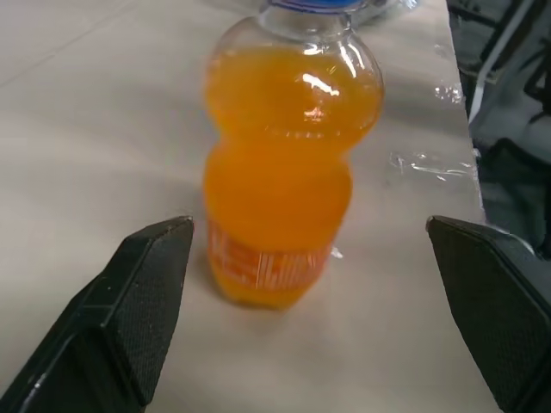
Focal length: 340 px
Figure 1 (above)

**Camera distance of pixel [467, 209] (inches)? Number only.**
8.2

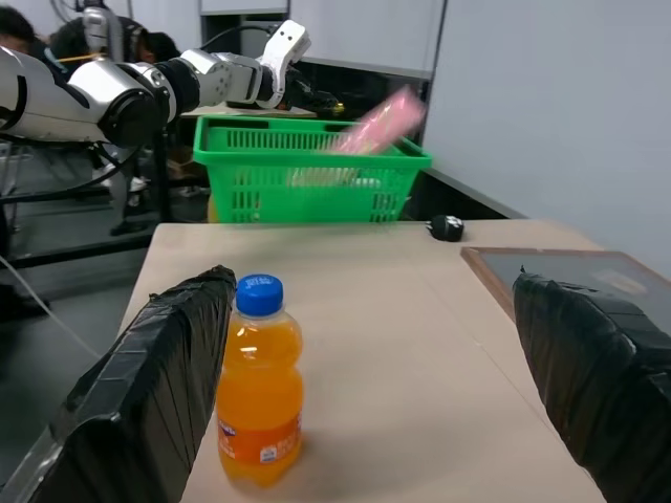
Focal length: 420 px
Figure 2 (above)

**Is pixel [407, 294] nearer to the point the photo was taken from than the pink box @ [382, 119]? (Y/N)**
Y.

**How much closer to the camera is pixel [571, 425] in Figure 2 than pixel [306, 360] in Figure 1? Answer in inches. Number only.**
2.3

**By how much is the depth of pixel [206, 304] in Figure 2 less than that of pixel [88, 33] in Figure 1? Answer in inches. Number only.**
7.9

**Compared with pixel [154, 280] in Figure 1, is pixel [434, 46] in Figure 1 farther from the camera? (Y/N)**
Y.

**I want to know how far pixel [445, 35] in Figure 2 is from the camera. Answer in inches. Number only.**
43.7

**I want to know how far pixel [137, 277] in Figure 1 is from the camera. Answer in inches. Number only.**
2.6

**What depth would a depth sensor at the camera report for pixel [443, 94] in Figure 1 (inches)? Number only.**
11.6

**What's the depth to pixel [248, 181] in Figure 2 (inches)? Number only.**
23.6

